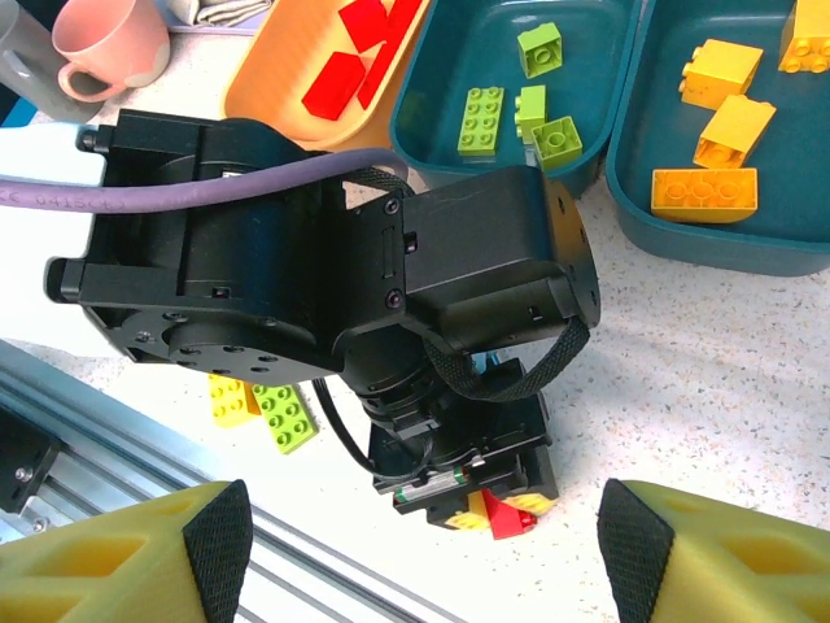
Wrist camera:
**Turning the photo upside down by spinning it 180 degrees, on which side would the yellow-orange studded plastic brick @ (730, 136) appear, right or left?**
left

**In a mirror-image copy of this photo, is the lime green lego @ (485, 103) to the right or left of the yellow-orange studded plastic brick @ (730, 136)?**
right

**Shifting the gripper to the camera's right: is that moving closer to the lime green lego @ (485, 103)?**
yes

